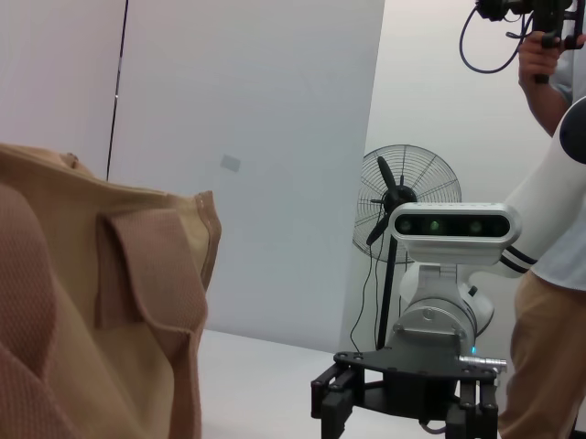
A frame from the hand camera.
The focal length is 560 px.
Comparing the point at (72,69) with the point at (231,305), the nearer to the camera is the point at (72,69).
Seen from the camera, the point at (63,124) lies at a depth of 0.789 meters.
The camera sees the point at (401,121) at a depth of 2.268 meters.
The segment joining the point at (231,305) and the point at (511,88) has a length of 1.740 meters.
Of the point at (154,123) and the point at (525,145), the one in front from the camera's view is the point at (154,123).
The depth of the point at (511,88) is 2.203 meters.
The point at (63,124) and the point at (72,69) sit about 0.079 meters from each other.
